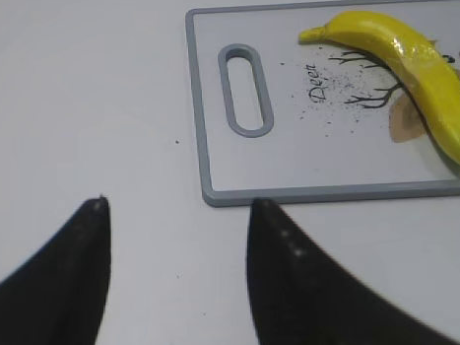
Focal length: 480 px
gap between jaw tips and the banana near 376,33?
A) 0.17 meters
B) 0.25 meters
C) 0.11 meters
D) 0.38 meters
D)
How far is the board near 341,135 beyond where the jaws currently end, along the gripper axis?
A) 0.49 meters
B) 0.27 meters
B)
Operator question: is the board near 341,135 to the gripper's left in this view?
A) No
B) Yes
A)
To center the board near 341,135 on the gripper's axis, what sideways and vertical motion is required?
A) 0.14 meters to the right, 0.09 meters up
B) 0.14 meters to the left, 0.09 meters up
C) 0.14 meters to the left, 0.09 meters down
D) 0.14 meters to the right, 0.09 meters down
D)
